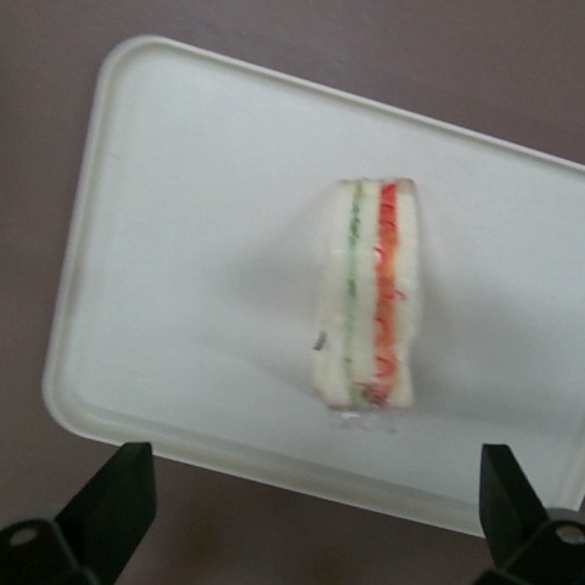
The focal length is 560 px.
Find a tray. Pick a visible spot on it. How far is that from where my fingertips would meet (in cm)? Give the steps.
Where the fingertips would meet: at (321, 451), depth ≈ 16.3 cm
Tray: at (218, 155), depth ≈ 34.8 cm
Forward = object depth - fingertip depth = 34.8 - 16.3 = 18.5 cm
Right of the fingertips ≈ -7.9 cm
Down from the fingertips ≈ -12.7 cm
Straight-line distance = √(forward² + right² + down²) = √(18.5² + (-7.9)² + (-12.7)²) = 23.8 cm
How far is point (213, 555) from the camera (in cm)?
40.5
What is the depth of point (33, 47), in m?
0.335
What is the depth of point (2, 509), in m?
0.395
